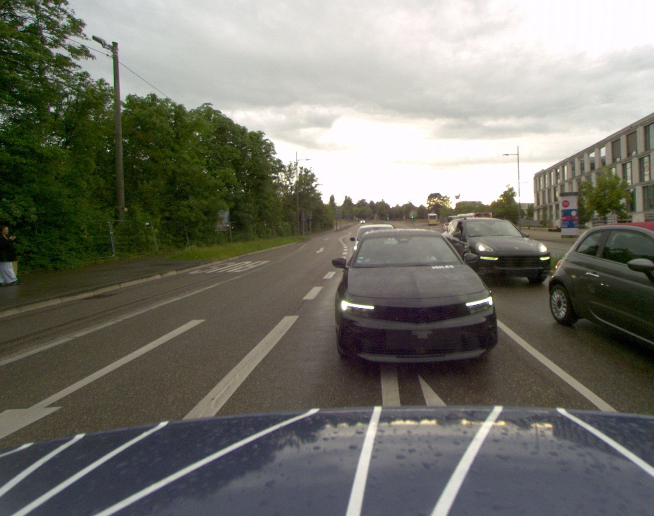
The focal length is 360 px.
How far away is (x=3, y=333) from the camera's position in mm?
7548

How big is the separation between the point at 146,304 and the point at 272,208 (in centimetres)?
3244

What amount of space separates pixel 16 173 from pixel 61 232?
318 cm

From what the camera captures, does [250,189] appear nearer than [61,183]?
No

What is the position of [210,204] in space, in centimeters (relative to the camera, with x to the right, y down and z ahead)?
(-821, -406, 2749)

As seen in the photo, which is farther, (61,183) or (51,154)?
(61,183)

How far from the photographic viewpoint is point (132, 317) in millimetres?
8176

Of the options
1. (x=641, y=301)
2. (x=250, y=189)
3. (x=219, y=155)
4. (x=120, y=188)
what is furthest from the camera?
(x=250, y=189)

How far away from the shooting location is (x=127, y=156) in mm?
23039

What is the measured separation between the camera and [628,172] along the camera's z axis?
45039mm

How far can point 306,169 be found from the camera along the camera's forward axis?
66947mm

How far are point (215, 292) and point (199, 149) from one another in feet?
80.7

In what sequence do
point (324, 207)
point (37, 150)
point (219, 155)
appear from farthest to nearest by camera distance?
point (324, 207) > point (219, 155) > point (37, 150)

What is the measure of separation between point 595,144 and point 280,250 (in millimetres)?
59579

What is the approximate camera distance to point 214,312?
26.0 feet

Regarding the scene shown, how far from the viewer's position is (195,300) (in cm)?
974

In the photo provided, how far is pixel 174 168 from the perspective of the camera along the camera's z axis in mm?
24007

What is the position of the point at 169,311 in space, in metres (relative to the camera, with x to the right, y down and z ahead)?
(-3.28, 1.11, 8.39)

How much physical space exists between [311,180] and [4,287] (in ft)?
161

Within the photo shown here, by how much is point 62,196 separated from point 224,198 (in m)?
18.3

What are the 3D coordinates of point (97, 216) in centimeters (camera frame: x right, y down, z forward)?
(-1046, -206, 1830)

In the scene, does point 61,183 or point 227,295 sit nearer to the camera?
point 227,295

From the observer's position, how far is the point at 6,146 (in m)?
13.6
